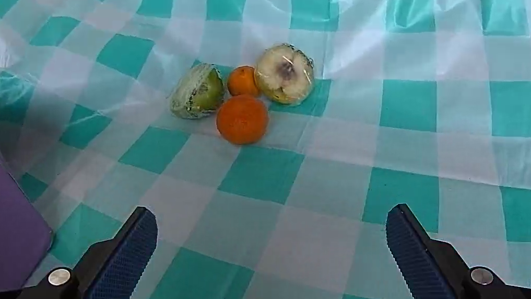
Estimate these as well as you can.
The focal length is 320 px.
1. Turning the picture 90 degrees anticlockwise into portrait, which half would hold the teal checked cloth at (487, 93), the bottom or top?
Top
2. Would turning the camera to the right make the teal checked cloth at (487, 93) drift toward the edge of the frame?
No
